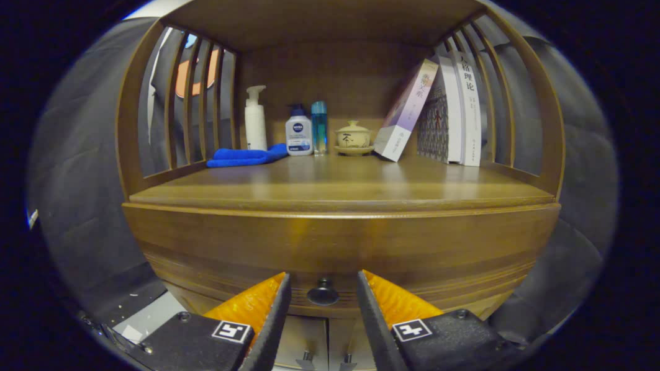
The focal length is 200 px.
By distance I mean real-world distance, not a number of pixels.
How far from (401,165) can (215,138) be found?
38.3 centimetres

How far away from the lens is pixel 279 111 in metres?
0.459

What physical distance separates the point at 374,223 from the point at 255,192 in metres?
0.107

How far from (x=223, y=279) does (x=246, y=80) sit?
52.4 cm

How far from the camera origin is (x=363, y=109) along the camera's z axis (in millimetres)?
446

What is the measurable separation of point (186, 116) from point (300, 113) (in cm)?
24.9

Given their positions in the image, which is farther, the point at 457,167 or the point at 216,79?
the point at 216,79

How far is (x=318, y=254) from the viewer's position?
14.0 cm

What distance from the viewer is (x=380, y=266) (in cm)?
14.0

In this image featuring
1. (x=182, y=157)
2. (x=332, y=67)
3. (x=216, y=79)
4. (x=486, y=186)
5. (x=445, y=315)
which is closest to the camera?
(x=445, y=315)

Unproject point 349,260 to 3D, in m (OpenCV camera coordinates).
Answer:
(0.015, 0.065, 0.140)

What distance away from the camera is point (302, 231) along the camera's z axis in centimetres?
13.6

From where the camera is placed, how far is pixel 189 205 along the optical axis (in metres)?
0.149

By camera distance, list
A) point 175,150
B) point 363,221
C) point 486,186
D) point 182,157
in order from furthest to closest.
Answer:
point 182,157 → point 175,150 → point 486,186 → point 363,221

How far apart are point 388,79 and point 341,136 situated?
0.226 meters

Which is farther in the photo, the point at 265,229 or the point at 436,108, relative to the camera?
the point at 436,108

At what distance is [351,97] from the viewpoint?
0.438 metres

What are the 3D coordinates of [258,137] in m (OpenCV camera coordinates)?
(-0.154, -0.122, 0.406)

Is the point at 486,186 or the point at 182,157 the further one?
the point at 182,157

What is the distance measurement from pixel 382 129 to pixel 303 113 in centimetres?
18.2

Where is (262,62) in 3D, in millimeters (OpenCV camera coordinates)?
(-174, -381, 409)

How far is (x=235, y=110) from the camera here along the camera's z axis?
44.3cm

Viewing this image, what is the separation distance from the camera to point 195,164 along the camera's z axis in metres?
0.315
